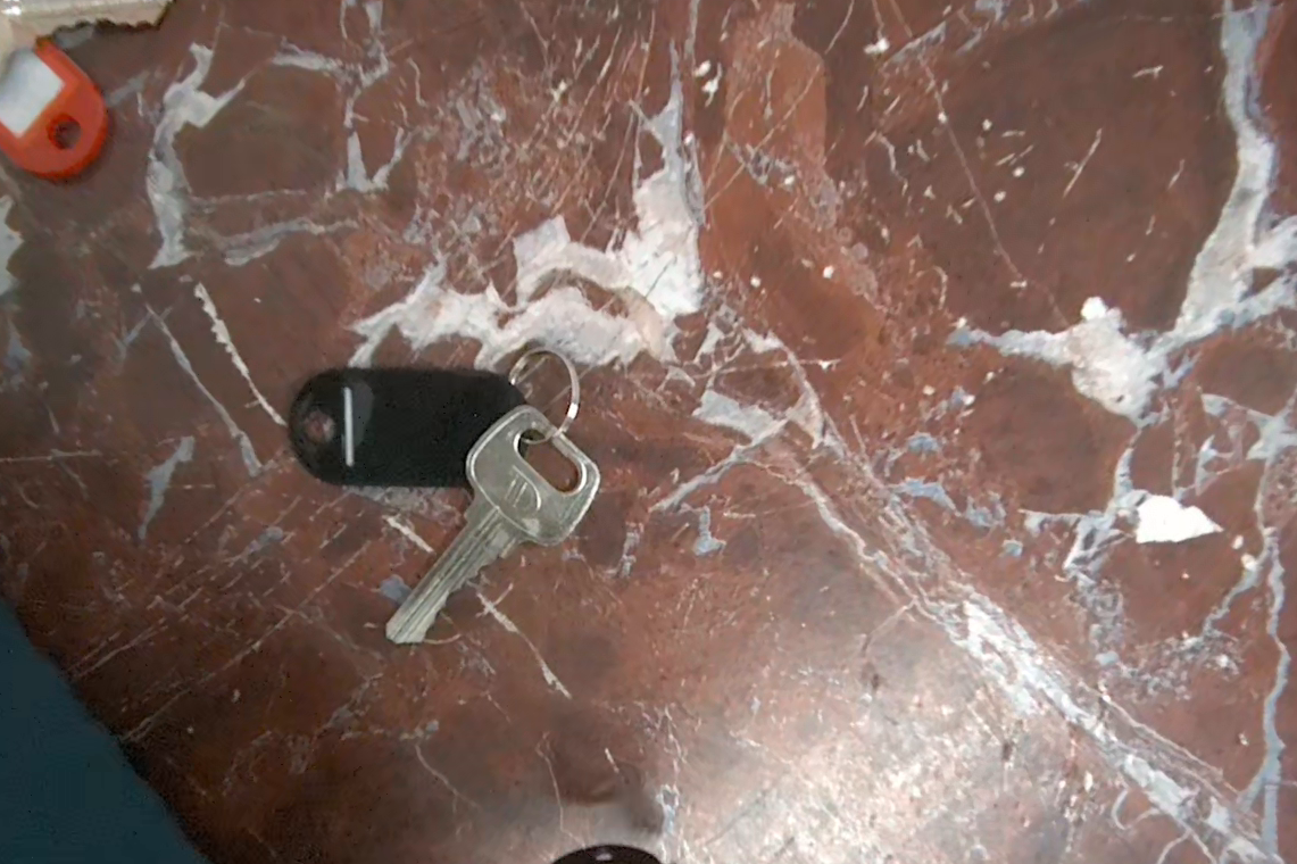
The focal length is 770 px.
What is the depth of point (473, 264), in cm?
15.6
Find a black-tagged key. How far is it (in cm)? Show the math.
Pixel: (385, 428)
Edges: (289, 426), (491, 426)
Size in pixels = 491 − 289 = 202 px
Actual size ≈ 4.2 cm
Depth = focal length × actual size / size in pixels = 770 × 4.2 / 202 = 16.0 cm
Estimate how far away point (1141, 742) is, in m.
0.157
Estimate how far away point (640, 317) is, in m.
0.156
